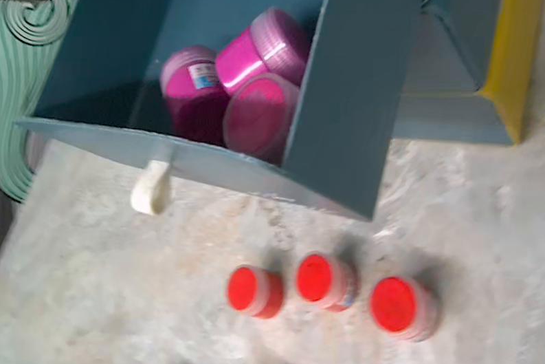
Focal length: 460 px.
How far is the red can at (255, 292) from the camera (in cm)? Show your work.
True size ≈ 4.3 cm
Endpoints: (228, 283), (282, 301)
Size in pixels = √((282 − 228)² + (301 − 283)²) = 57 px
Distance = focal length × true size / size in pixels = 460 × 4.3 / 57 = 34.7 cm
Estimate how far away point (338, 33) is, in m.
0.141
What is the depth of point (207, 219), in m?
0.434
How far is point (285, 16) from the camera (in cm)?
19.3
